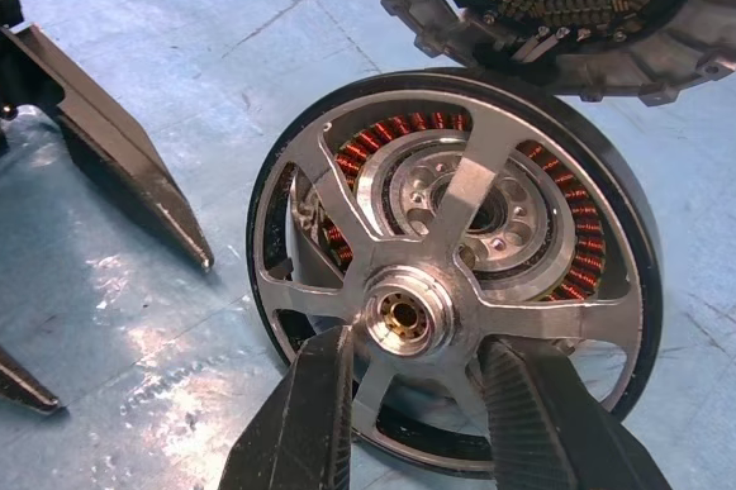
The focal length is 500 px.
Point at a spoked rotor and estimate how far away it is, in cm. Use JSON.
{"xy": [441, 209], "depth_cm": 9.1}
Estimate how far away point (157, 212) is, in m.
0.135
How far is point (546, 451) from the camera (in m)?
0.066
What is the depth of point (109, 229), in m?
0.148
